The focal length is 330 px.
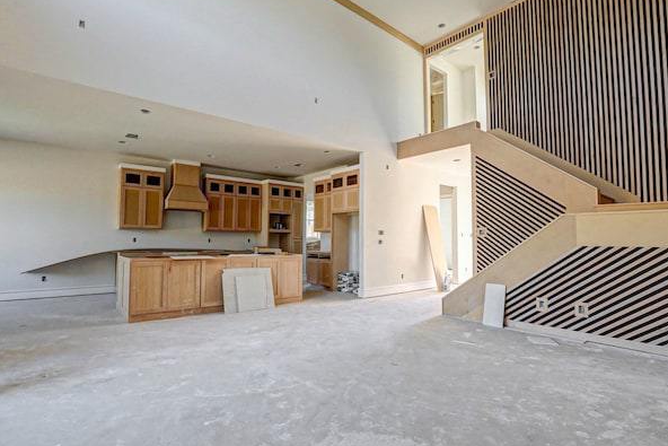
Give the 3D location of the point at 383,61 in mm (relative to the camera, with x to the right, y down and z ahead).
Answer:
(1142, -3780, 7823)

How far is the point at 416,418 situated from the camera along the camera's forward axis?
2.24 m

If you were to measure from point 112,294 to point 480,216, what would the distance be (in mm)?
8154

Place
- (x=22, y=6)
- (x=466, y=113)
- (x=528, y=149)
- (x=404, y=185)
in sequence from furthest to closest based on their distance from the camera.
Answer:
(x=466, y=113) > (x=404, y=185) > (x=528, y=149) > (x=22, y=6)

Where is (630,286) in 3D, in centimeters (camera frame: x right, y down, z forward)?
(340, 73, 388)

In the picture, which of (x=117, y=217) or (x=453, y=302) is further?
(x=117, y=217)

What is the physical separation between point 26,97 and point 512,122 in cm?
834

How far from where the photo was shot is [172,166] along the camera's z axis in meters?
8.23

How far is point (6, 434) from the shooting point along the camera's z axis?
1.94 meters

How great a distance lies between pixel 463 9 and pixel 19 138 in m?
9.64

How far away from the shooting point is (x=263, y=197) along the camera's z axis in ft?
30.8

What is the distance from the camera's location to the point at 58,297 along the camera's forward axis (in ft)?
22.4

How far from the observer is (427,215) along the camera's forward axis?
8.31m

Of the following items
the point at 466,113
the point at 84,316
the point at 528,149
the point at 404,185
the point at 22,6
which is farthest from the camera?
the point at 466,113

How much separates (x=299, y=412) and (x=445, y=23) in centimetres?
874

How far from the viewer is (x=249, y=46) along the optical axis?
547cm

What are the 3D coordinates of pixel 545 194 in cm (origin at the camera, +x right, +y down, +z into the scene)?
(331, -44, 528)

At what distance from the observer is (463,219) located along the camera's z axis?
31.5ft

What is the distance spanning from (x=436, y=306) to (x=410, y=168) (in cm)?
346

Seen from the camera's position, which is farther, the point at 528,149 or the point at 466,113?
the point at 466,113

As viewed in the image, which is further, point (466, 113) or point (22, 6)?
point (466, 113)

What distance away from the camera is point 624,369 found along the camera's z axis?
3.22 m

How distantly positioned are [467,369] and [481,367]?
166mm
